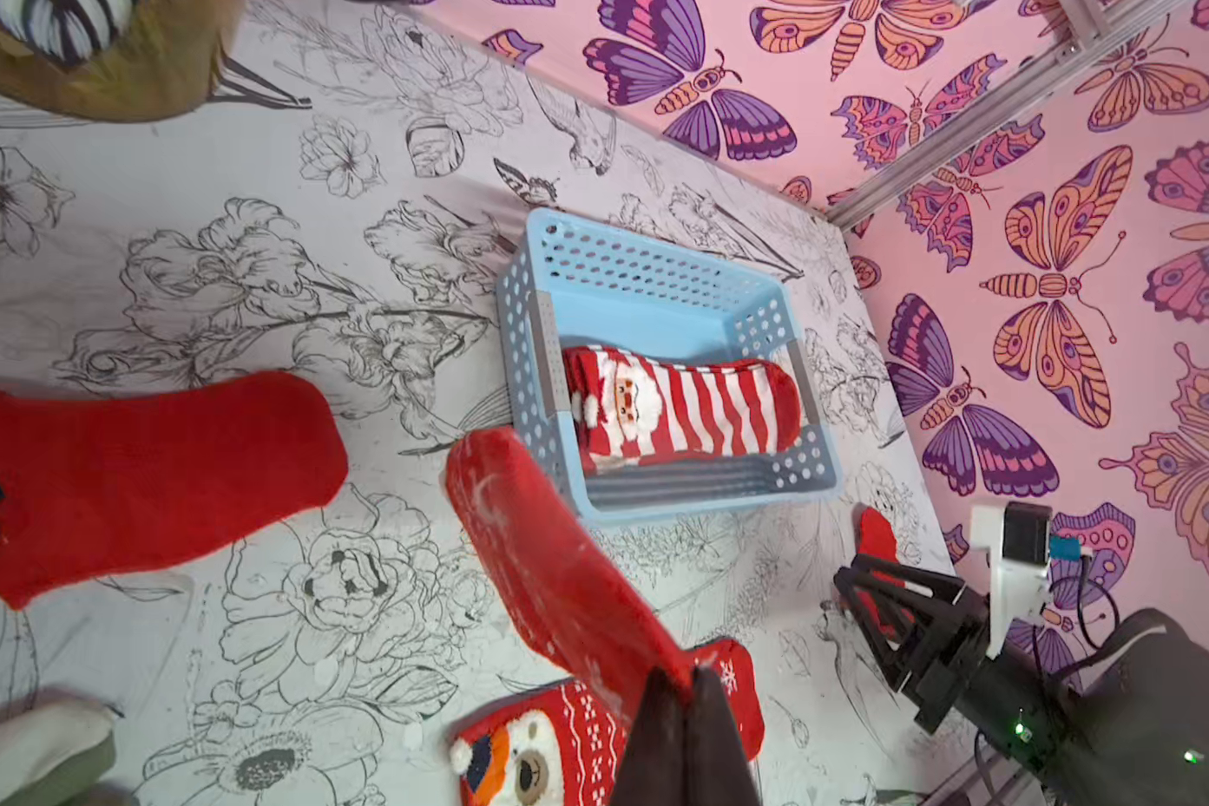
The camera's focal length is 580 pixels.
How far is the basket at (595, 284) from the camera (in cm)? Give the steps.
Real span ≈ 21.7 cm
Edge pixels: (649, 238), (685, 512)
Span in the image = √((685 − 649)² + (512 − 238)²) = 276 px
Depth = focal length × real span / span in the image = 580 × 21.7 / 276 = 45.6 cm
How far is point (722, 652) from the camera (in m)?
0.46
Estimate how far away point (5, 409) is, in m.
0.24
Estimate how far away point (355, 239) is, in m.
0.40
